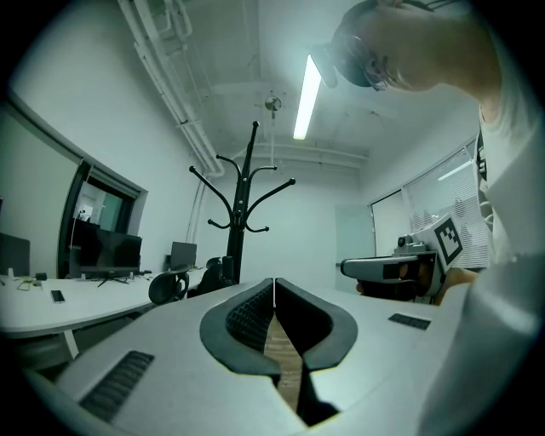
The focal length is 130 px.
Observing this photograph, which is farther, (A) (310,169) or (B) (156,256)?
(A) (310,169)

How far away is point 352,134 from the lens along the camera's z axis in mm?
2243

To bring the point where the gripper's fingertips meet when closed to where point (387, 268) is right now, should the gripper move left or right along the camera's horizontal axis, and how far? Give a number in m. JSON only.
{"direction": "right", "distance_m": 0.134}

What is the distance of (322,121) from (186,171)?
2787mm

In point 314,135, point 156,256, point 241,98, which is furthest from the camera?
point 314,135

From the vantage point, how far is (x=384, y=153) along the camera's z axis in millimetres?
2096

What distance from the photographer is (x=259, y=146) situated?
2.83 meters

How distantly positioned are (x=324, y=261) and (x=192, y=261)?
263.7 centimetres

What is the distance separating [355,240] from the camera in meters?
2.60

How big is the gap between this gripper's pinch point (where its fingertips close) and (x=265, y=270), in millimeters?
2552

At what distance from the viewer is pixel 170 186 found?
5.575ft

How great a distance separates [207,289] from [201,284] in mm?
185

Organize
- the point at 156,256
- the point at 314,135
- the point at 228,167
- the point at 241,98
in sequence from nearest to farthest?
the point at 156,256 → the point at 241,98 → the point at 314,135 → the point at 228,167

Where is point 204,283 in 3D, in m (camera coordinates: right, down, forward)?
(-0.834, 0.831, 1.367)

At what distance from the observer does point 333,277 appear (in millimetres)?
2462

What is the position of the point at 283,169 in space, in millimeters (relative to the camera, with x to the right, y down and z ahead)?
(255, -1138, 3007)

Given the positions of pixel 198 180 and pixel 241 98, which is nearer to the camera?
pixel 241 98

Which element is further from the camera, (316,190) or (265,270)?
(316,190)

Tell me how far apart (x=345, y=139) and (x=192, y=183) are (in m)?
3.44

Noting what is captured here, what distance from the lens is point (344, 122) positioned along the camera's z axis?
2.02 m

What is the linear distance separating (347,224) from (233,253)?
9.624 feet

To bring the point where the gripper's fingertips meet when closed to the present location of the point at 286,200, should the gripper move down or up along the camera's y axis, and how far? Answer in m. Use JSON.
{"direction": "up", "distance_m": 0.410}

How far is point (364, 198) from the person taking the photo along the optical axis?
2838 millimetres

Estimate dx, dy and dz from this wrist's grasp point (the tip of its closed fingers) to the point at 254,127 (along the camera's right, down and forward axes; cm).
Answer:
(-7.4, -37.2, 29.1)

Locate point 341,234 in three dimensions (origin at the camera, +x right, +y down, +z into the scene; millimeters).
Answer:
(1549, 404, 2656)

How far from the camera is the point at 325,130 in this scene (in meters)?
2.32

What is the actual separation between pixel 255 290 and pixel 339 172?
3.67m
